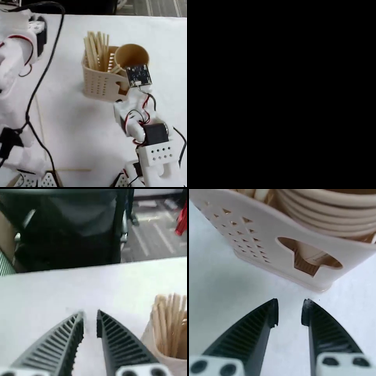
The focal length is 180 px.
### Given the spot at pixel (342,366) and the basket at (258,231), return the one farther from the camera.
The basket at (258,231).

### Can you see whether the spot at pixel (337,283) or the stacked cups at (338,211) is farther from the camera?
The spot at pixel (337,283).

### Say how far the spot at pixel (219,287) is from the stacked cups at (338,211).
About 21.0 centimeters.

